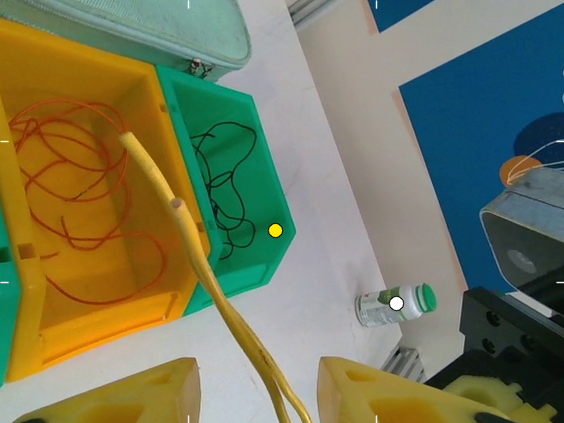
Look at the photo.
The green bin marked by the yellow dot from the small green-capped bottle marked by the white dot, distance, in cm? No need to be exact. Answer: approximately 28 cm
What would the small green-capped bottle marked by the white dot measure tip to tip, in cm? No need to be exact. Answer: approximately 12 cm
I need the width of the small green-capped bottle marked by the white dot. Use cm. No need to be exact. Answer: approximately 5 cm
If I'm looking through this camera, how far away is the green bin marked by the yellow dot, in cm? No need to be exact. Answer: approximately 37 cm
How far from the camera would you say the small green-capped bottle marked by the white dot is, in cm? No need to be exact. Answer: approximately 55 cm
